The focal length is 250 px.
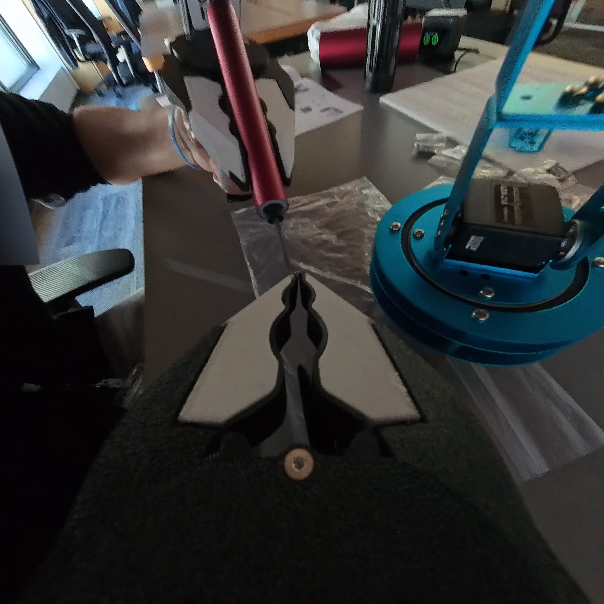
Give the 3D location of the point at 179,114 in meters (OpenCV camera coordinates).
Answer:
(-0.138, -0.210, 0.285)

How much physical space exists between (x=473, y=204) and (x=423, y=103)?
0.416 meters

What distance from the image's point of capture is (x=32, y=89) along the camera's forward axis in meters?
2.693

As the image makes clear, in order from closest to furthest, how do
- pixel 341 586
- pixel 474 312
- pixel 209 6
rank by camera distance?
pixel 341 586, pixel 474 312, pixel 209 6

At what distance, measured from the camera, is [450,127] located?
0.360m

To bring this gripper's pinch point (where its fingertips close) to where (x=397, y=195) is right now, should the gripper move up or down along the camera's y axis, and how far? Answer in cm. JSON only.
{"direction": "up", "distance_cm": 10.9}

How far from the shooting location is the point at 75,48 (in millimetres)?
3001

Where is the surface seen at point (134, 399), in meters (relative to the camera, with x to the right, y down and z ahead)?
(-0.227, 0.132, 0.343)

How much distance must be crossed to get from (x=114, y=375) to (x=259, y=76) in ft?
1.352

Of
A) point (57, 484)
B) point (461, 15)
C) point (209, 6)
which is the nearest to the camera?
point (209, 6)

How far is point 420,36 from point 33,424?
2.761ft

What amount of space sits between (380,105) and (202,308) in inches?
18.07

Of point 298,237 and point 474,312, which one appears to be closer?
point 474,312

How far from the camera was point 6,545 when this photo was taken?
0.208m

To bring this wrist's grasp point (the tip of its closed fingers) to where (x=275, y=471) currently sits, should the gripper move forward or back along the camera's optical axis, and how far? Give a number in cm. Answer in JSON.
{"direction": "back", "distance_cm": 10.2}

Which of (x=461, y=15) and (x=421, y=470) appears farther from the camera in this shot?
(x=461, y=15)

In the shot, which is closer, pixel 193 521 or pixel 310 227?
pixel 193 521

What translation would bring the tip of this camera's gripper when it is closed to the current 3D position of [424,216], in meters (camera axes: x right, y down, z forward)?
(0.079, -0.039, 0.009)

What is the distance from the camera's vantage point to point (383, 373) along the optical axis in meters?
0.076

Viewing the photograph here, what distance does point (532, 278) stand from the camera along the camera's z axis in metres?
0.126

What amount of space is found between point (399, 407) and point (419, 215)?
0.457 ft

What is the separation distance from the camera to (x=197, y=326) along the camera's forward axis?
226 mm

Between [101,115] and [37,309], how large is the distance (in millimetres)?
269

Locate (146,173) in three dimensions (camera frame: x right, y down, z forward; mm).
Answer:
(-236, -195, 384)

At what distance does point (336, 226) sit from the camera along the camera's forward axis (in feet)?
0.907

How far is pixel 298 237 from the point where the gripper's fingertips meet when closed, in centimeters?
13.5

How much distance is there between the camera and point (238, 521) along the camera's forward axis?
44mm
